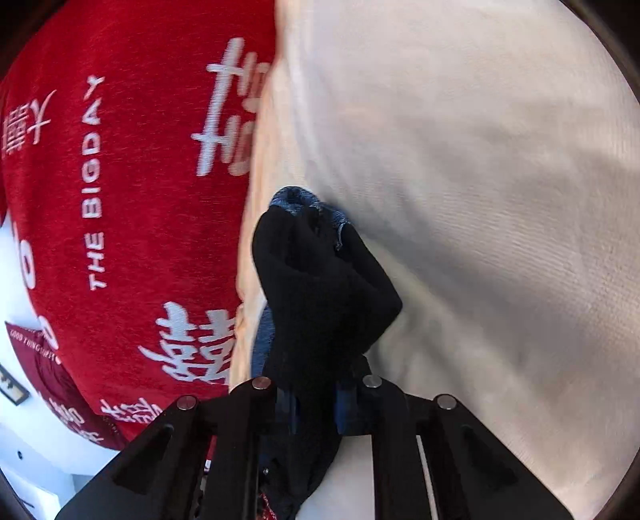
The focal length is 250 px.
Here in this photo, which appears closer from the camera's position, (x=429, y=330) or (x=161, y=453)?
(x=161, y=453)

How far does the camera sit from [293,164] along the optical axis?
0.185 metres

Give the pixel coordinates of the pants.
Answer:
[320,288]

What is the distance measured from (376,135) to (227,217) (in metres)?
0.199

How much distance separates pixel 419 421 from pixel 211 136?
26.6cm

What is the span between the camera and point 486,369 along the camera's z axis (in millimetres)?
72

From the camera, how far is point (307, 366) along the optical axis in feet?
0.282

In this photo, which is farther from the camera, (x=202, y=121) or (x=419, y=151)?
(x=202, y=121)

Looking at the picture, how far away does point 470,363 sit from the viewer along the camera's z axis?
7.9 centimetres

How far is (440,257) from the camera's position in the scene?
0.090 m

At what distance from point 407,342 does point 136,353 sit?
421 mm

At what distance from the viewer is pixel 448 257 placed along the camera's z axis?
0.086 m

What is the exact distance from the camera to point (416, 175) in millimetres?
89

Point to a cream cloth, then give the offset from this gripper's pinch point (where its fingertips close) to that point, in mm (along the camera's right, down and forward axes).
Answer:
(480, 200), offset (54, -59, -63)

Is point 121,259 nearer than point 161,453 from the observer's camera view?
No

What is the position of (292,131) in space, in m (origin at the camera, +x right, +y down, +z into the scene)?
(-0.019, -0.112, 0.177)

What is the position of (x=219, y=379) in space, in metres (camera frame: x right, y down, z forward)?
(-0.171, 0.195, 0.380)

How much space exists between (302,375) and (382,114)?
11.7cm

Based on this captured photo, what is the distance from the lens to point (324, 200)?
161mm
